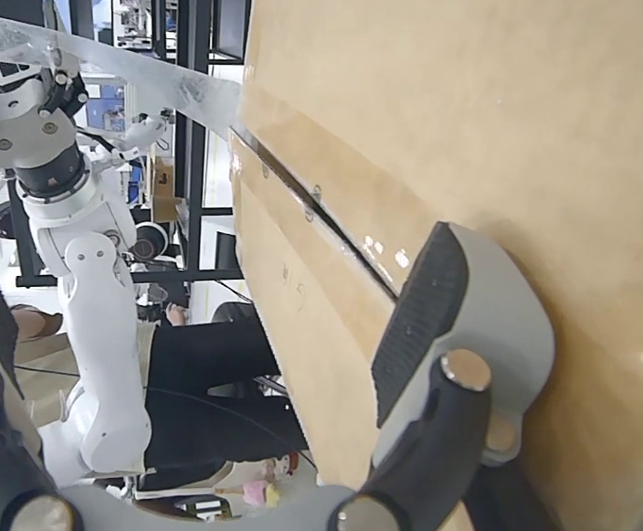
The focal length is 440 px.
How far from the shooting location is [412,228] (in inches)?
5.17

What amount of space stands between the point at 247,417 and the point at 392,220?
0.852 meters

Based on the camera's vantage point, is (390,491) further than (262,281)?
No

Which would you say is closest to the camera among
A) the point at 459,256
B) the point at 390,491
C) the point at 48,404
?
the point at 390,491

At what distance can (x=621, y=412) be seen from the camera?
85 mm

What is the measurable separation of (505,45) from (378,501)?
0.089 m

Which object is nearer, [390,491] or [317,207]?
[390,491]

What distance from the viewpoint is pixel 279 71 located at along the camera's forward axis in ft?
0.739

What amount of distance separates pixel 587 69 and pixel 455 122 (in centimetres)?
3.4

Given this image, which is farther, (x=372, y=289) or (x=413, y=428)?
(x=372, y=289)

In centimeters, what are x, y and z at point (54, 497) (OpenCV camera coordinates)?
(-3.5, 3.1, 5.5)

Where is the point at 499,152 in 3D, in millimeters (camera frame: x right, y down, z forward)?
(38, -24, 101)

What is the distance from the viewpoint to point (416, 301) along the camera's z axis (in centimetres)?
9.7

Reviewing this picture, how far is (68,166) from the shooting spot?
13.90 inches

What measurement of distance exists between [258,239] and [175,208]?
686mm

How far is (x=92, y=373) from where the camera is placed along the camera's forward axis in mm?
456

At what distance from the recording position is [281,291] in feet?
0.835

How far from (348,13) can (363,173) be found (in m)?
0.061

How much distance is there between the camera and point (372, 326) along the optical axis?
16.0 cm

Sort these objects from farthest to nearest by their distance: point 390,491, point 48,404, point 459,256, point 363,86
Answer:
point 48,404 → point 363,86 → point 459,256 → point 390,491

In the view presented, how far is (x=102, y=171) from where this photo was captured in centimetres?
39.2

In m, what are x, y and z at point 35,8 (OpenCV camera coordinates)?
(-0.547, -0.488, 0.701)

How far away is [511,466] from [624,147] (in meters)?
0.058
